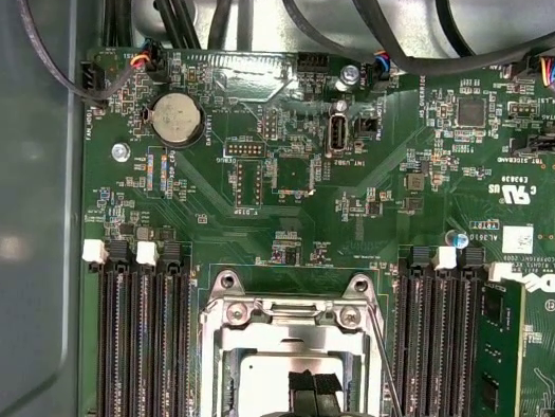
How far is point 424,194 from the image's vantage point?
0.175 m

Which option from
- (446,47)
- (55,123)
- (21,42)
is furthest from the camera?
(446,47)

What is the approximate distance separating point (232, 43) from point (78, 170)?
0.087m

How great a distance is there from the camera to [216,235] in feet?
0.577

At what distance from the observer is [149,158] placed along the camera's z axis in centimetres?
17.7

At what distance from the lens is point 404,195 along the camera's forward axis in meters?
0.175

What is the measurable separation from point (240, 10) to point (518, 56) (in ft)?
0.396

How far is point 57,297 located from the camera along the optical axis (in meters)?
0.165

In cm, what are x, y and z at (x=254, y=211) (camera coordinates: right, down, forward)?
(-1.0, 0.1, 17.6)

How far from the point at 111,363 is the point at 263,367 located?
0.211 feet

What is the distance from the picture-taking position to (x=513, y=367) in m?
0.141

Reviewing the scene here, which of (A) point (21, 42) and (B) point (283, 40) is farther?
(B) point (283, 40)

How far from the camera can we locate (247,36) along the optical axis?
0.193 meters

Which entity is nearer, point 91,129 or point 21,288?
point 21,288

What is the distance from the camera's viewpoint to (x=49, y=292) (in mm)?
159

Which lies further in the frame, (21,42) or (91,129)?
(91,129)

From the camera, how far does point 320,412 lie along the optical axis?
11.6 centimetres

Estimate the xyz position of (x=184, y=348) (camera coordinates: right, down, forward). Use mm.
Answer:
(-39, 59, 173)

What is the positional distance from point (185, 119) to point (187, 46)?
0.135 ft

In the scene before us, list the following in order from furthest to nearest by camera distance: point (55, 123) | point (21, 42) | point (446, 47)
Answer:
1. point (446, 47)
2. point (55, 123)
3. point (21, 42)

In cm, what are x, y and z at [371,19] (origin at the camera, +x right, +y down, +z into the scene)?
(3.0, -6.0, 13.3)

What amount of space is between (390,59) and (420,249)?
0.072 metres

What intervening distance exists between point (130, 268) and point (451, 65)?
15.3 centimetres
